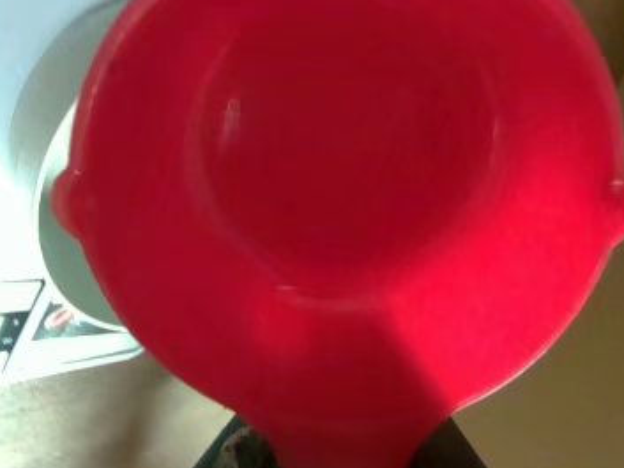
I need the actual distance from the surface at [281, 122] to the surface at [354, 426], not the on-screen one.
approx. 1.8 in
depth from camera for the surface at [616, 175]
approx. 3.0 in
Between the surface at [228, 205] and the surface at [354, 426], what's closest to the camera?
the surface at [354, 426]
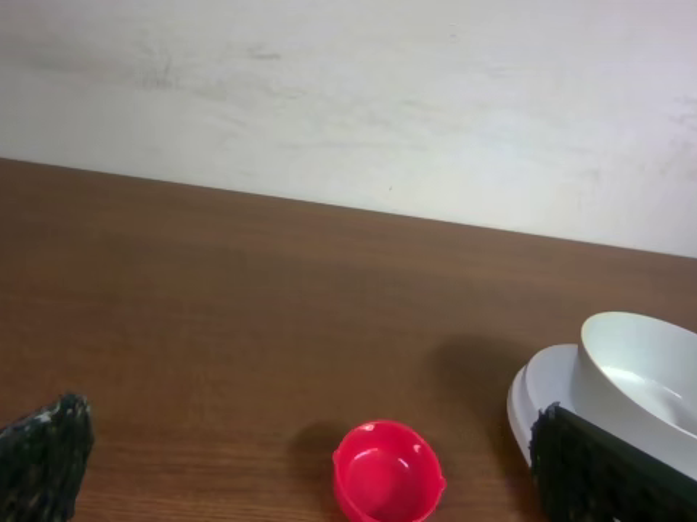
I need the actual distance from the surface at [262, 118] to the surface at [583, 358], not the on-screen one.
approx. 17.6 in
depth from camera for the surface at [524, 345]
approx. 17.0 in
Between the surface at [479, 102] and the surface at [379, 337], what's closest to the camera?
the surface at [379, 337]
